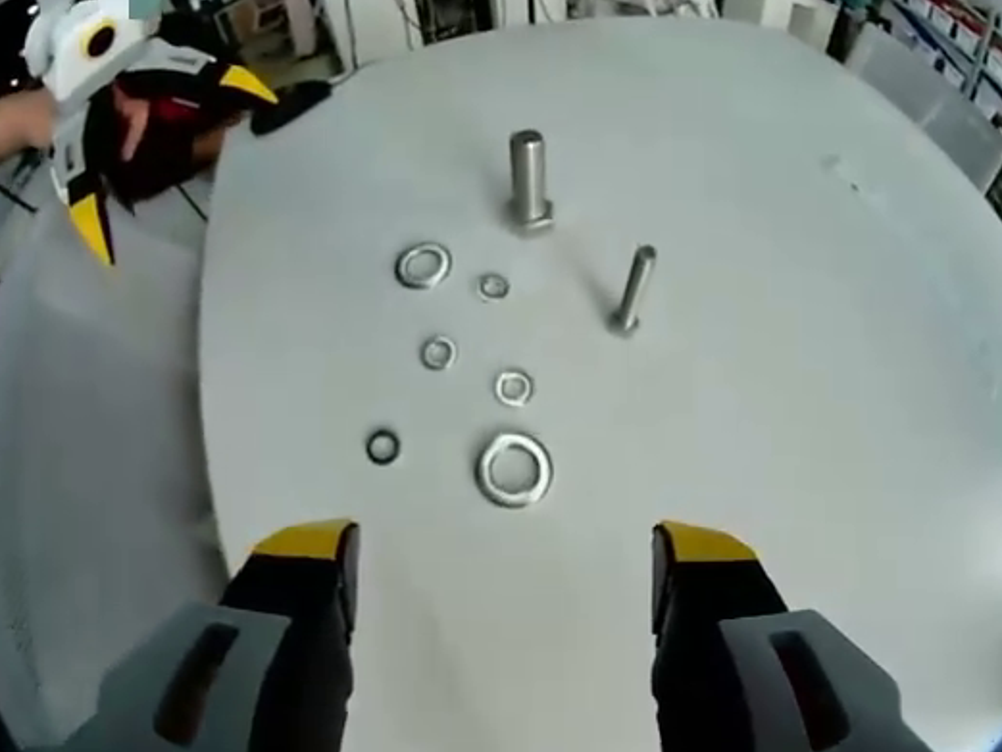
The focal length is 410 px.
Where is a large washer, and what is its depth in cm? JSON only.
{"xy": [516, 468], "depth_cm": 18.3}
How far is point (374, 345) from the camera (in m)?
0.223
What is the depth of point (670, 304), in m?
0.215
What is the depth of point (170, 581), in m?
0.154
